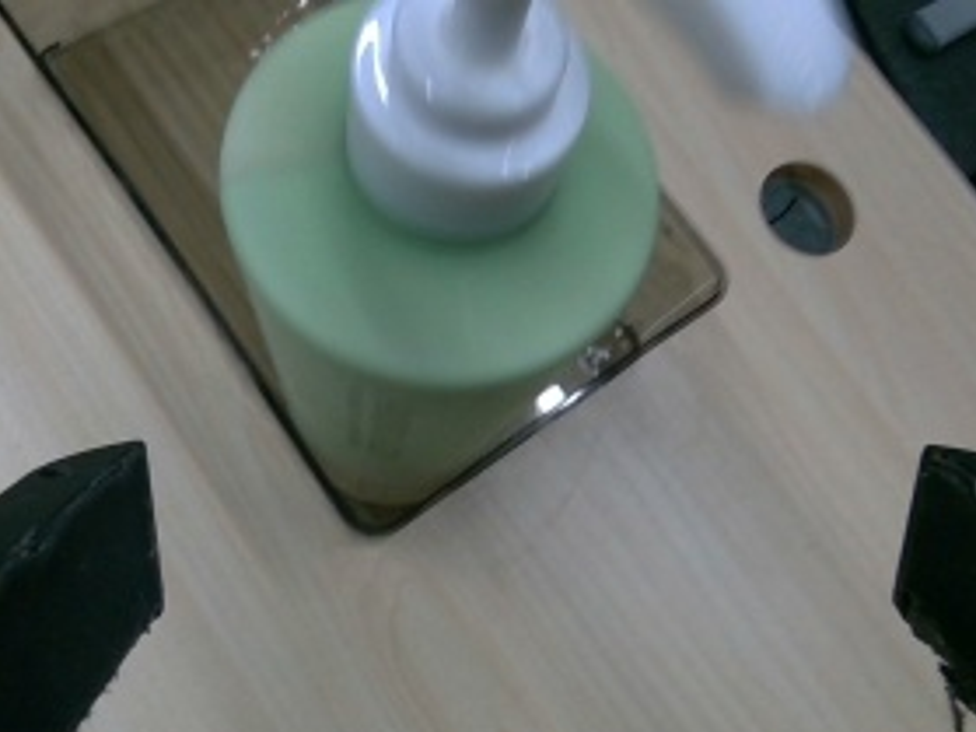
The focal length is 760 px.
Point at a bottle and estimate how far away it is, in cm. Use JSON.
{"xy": [439, 183], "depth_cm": 11.6}
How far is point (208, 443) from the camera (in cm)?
30.3
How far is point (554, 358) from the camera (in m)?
0.134
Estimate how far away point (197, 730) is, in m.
0.280
